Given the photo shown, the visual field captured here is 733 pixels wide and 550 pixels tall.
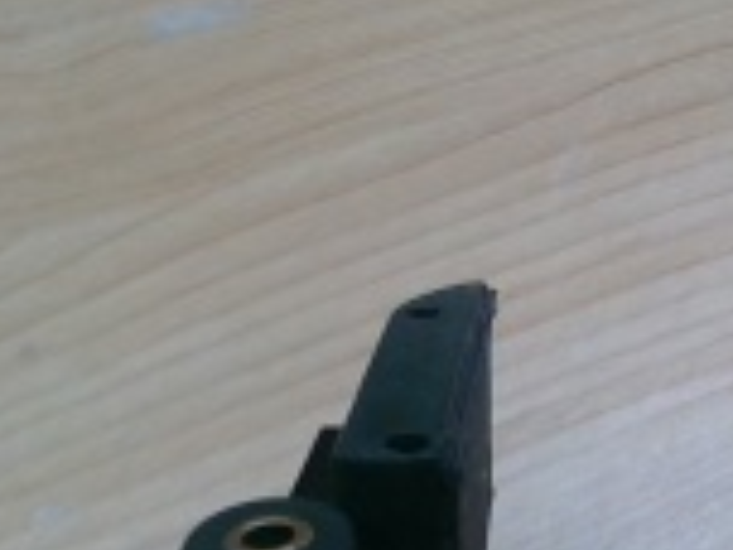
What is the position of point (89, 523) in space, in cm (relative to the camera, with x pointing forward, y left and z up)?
(14.7, 3.6, -3.3)

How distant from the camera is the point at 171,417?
159 millimetres

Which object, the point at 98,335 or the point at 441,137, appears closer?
the point at 98,335

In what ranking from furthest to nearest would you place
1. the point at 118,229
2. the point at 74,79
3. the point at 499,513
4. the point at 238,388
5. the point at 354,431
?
the point at 74,79
the point at 118,229
the point at 238,388
the point at 499,513
the point at 354,431

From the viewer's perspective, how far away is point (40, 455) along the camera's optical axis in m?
0.16

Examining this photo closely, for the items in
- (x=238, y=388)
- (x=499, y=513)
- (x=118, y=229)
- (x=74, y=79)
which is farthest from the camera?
(x=74, y=79)

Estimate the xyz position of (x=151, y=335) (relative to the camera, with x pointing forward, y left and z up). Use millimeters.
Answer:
(170, 32, -10)

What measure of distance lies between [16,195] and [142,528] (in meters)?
0.08

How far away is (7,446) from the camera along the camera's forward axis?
158 millimetres

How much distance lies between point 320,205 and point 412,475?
0.389 feet

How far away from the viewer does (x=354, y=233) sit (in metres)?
0.18

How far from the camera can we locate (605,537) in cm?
13.7

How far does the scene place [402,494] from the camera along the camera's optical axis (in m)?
0.07

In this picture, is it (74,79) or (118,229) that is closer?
(118,229)

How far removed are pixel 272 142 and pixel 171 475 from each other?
7.4cm

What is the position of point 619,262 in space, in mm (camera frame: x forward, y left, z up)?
(173, -43, 2)

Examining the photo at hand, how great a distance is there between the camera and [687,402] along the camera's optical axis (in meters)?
0.15

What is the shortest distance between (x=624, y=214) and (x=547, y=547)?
68 mm

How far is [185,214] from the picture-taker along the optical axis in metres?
0.19

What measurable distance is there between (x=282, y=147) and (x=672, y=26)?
89 millimetres

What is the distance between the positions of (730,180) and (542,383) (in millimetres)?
60

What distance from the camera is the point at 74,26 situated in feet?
0.77

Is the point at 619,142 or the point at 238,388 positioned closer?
the point at 238,388
